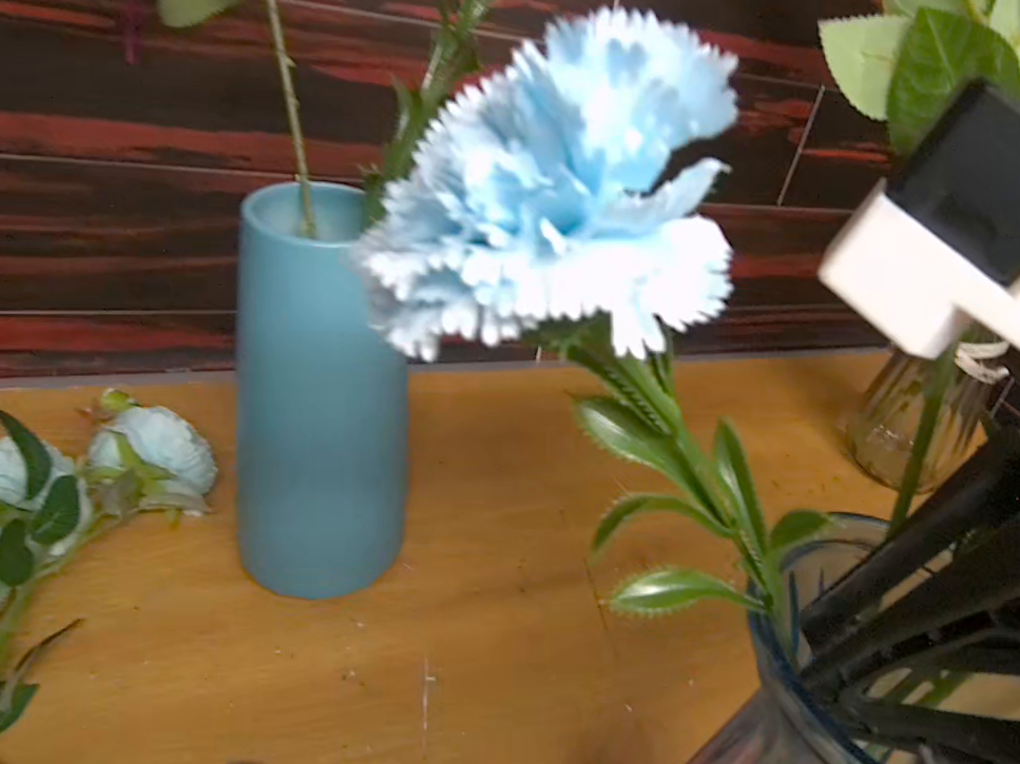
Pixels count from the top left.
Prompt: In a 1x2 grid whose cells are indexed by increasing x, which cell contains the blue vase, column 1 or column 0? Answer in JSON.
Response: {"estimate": "column 0"}

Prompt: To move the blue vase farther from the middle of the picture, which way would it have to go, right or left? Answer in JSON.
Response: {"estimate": "left"}

